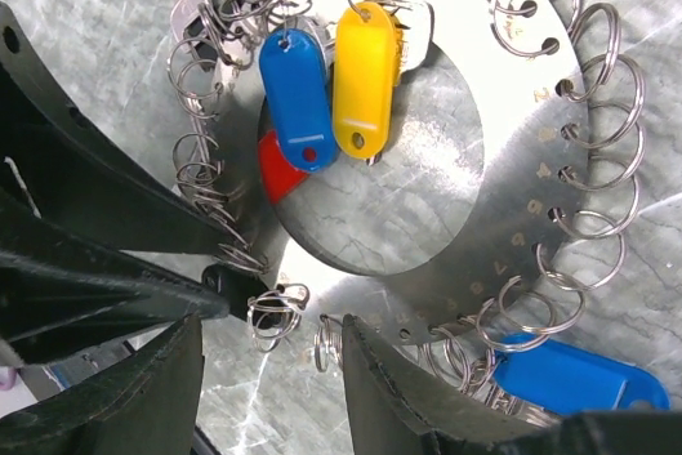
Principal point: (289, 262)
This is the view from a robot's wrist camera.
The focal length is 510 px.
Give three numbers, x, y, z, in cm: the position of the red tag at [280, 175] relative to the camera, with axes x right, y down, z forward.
-0.3, -3.4, 19.7
